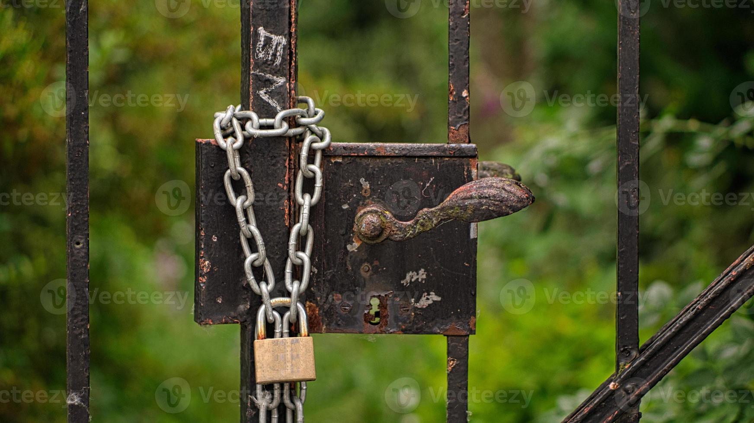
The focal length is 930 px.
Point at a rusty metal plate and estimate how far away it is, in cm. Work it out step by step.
Location: (341, 260)
Edge pixels: (197, 241), (475, 244)
Apparent span = sqrt((475 - 197)**2 + (244 - 241)**2) = 278 px
True span ~ 19.5 cm
Distance = focal length * true span / apparent span = 930 * 19.5 / 278 = 65.2 cm
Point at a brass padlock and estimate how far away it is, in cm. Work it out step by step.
Location: (283, 351)
Edge pixels: (279, 298), (285, 381)
Apparent span = sqrt((285 - 279)**2 + (381 - 298)**2) = 83 px
True span ~ 5.5 cm
Distance = focal length * true span / apparent span = 930 * 5.5 / 83 = 61.6 cm
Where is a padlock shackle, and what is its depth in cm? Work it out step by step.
Location: (281, 304)
Edge pixels: (256, 320), (305, 315)
Apparent span = sqrt((305 - 256)**2 + (320 - 315)**2) = 49 px
True span ~ 3.3 cm
Distance = focal length * true span / apparent span = 930 * 3.3 / 49 = 62.6 cm
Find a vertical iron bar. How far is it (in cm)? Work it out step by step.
Location: (458, 378)
Edge pixels: (457, 422), (458, 336)
Apparent span = sqrt((458 - 457)**2 + (422 - 336)**2) = 86 px
True span ~ 6.1 cm
Distance = focal length * true span / apparent span = 930 * 6.1 / 86 = 66.0 cm
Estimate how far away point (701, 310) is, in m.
0.638
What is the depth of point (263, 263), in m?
0.621
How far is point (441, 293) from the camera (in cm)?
65.9
